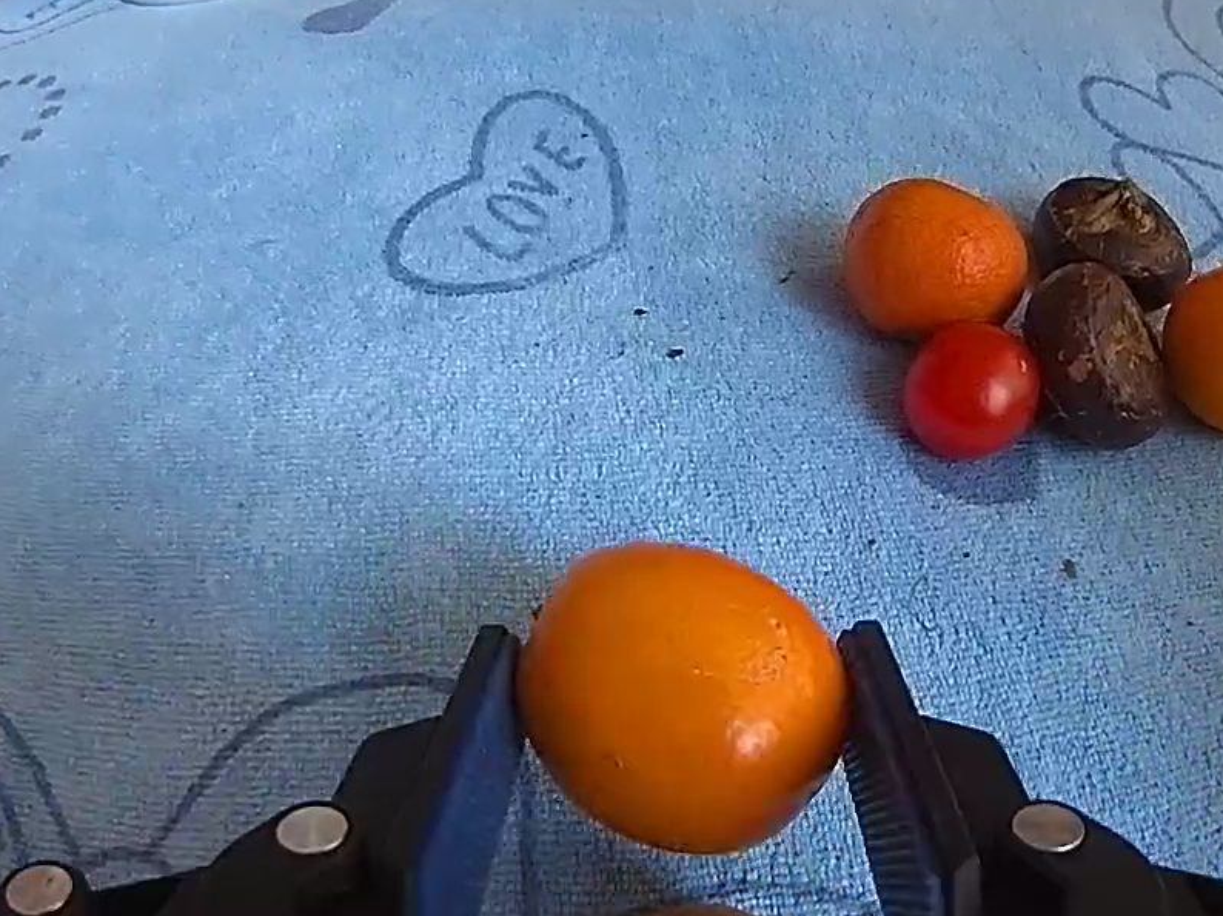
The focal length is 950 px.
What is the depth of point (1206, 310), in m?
0.179
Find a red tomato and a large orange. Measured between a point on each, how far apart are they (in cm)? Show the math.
Red tomato: pixel (975, 381), depth ~ 17.6 cm
Large orange: pixel (932, 254), depth ~ 18.8 cm
Offset across the image ~ 2.7 cm
Depth offset = 18.8 - 17.6 = 1.2 cm
Straight-line distance = sqrt(offset across the image**2 + depth offset**2) = sqrt(2.7**2 + 1.2**2) = 3.0 cm
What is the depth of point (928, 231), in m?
0.188
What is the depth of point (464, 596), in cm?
16.0
